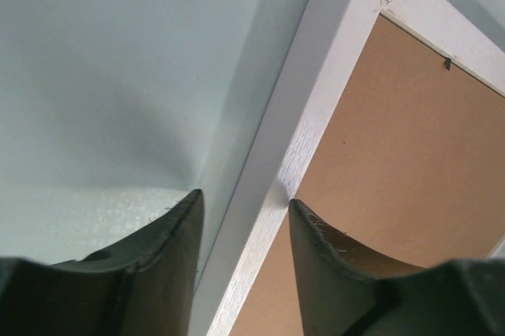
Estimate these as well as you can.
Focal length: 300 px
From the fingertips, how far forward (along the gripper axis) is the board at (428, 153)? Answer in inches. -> 3 inches
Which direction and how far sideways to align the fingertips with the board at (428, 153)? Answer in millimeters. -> 133 millimeters right
